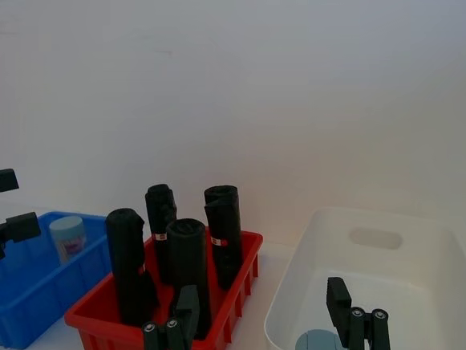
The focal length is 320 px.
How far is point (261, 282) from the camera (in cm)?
51.8
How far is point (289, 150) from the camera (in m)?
0.549
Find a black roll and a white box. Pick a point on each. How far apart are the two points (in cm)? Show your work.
Black roll: at (221, 198), depth ≈ 42.8 cm
White box: at (403, 265), depth ≈ 48.3 cm
Offset in the image plane ≈ 29.3 cm
Depth offset = 48.3 - 42.8 = 5.5 cm
Straight-line distance = √(offset in the image plane² + depth offset²) = √(29.3² + 5.5²) = 29.8 cm
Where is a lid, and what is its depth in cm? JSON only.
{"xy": [66, 228], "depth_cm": 51.1}
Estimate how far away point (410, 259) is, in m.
0.477
